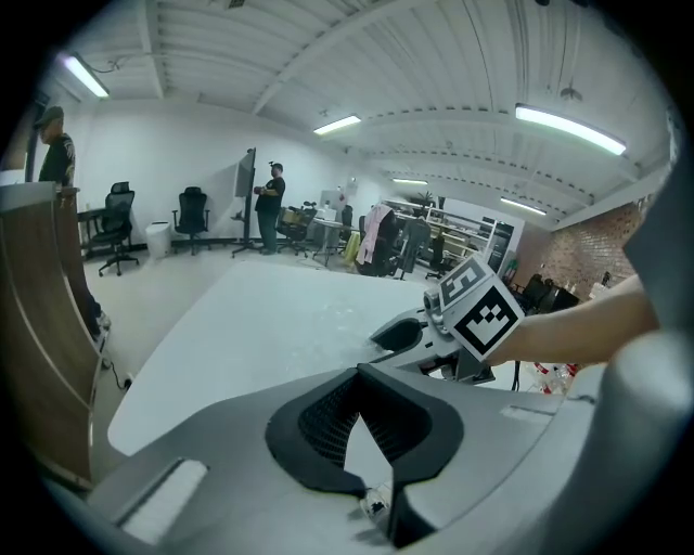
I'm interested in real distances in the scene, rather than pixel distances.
How much is the distance from point x=354, y=301 to point x=307, y=195? Roughly is fine. Don't use digits.
Answer:
Three hundred eighty-eight centimetres
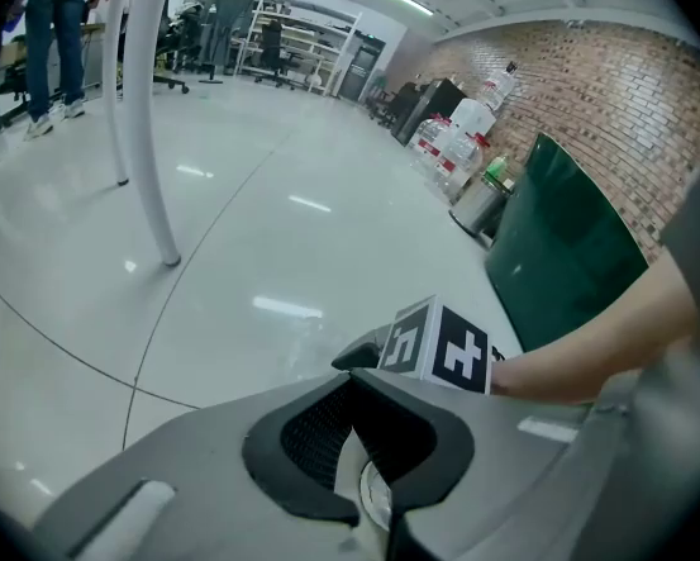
How much is the distance from point x=432, y=122 to point x=329, y=302? Roughly is fine. Don't use digits.
Answer:
One hundred sixty-eight centimetres
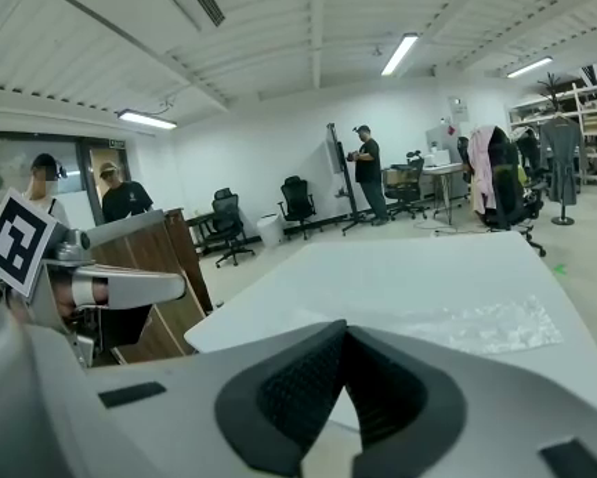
How much is the distance from point x=318, y=145 to point x=510, y=221? Roughly is fine. Don't use digits.
Answer:
Three hundred thirty-two centimetres
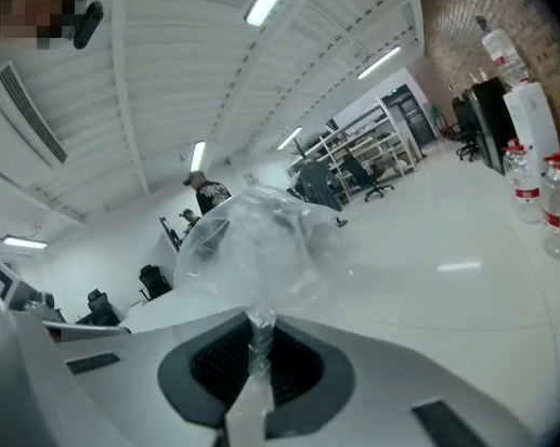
How much is the distance from point x=168, y=171 to point x=243, y=163? Roughly is fine. Don't use digits.
Answer:
Two hundred twenty centimetres
